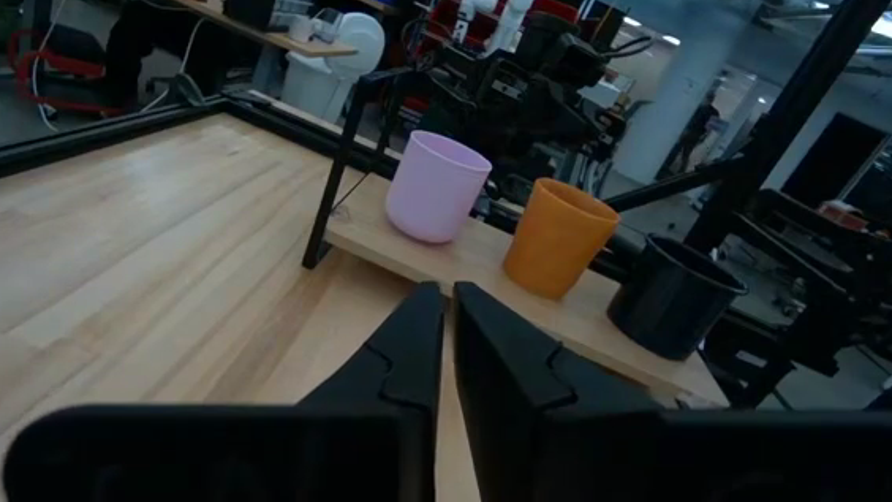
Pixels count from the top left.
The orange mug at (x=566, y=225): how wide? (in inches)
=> Roughly 3.1 in.
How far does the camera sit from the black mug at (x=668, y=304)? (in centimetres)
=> Its depth is about 49.6 cm.
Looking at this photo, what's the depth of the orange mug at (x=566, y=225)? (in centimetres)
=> It's 48.2 cm away.
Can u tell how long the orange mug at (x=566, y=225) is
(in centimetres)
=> It comes to about 11.9 cm.
